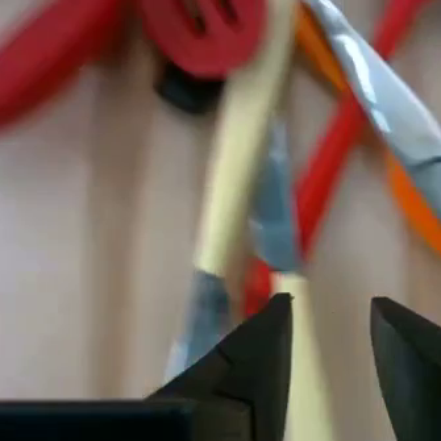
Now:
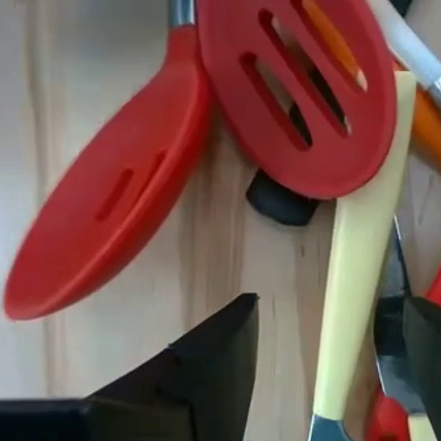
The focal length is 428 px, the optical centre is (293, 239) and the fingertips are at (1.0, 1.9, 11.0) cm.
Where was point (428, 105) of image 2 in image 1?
[309, 19]
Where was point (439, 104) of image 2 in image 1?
[313, 16]
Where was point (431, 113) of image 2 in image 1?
[311, 27]
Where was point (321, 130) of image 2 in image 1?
[216, 24]
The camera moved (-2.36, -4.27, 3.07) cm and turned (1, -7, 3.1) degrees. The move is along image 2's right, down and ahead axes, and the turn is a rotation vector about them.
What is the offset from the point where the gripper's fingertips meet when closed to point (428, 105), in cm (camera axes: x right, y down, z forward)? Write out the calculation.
Match in image 1: (309, 19)
Lens distortion: small
With the camera's turn undone = (309, 19) rotated by (-1, 7, -3.1) degrees = (350, 24)
Disparity in y = 24 − 105 = -81 px
Pixels from centre = 24 − 239 = -215 px
Depth = (focal length × move down − pixels from centre × move ahead) / disparity = (428 × (-4.27) − (-215) × 3.07) / (-81) = (-1827.56 − (-660.05)) / (-81) = -1167.51 / (-81) = 14.4 cm
Right of the camera = (x − centre x) × depth / focal length = (428 − 293) × 14.4 / 428 = 4.5 cm
Down from the camera = (y − centre y) × depth / focal length = (105 − 239) × 14.4 / 428 = -4.5 cm
Offset = (right, down, depth) − fingertips = (4.5, -4.5, 14.4) − (1.0, 1.9, 11.0) = (3.5, -6.4, 3.4) cm
Between the fingers? no
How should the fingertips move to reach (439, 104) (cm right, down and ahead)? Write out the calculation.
Match in image 1: (313, 16)
Lens distortion: small
With the camera's turn undone = (313, 16) rotated by (-1, 7, -3.1) degrees = (354, 21)
Disparity in x = 354 − 439 = -85 px
Pixels from centre = 354 − 293 = 61 px
Depth = (focal length × move right − pixels from centre × move ahead) / disparity = (428 × (-2.36) − 61 × 3.07) / (-85) = (-1010.08 − 187.27) / (-85) = -1197.35 / (-85) = 14.1 cm
Right of the camera = (x − centre x) × depth / focal length = (439 − 293) × 14.1 / 428 = 4.8 cm
Down from the camera = (y − centre y) × depth / focal length = (104 − 239) × 14.1 / 428 = -4.4 cm
Offset = (right, down, depth) − fingertips = (4.8, -4.4, 14.1) − (1.0, 1.9, 11.0) = (3.8, -6.3, 3.1) cm
Between the fingers? no
